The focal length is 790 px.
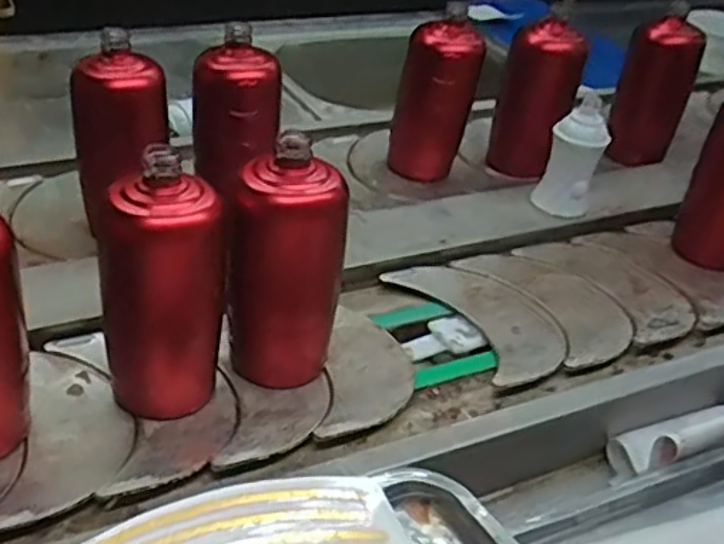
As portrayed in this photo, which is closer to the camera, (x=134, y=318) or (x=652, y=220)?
(x=134, y=318)

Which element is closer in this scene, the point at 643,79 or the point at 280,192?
the point at 280,192

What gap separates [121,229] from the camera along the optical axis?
1.646ft

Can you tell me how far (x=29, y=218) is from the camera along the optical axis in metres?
0.760

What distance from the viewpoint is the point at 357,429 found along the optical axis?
1.842 feet

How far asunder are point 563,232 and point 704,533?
0.350 metres

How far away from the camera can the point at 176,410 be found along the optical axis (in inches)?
21.83

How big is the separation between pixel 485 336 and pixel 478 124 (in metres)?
0.441

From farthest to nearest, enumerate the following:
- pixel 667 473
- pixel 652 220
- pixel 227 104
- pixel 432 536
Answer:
pixel 652 220, pixel 227 104, pixel 667 473, pixel 432 536

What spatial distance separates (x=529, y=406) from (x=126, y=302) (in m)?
0.309

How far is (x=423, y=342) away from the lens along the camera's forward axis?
2.247 feet

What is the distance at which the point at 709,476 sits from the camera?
596 mm

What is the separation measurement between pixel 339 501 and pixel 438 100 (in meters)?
0.520

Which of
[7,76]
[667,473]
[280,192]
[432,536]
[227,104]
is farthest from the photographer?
[7,76]

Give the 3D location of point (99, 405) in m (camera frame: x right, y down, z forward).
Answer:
(-0.191, 0.097, 0.559)

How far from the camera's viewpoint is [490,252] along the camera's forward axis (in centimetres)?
79.1

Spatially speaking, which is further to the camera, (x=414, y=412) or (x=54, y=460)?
(x=414, y=412)

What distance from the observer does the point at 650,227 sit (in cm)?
88.2

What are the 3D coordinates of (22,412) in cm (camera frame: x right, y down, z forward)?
(-22.7, 9.4, 51.1)

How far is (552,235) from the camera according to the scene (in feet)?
2.669

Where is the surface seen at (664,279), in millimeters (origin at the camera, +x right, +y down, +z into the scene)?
(287, 8, 788)

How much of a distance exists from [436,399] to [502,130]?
0.560 metres

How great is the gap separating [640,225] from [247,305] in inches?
19.49
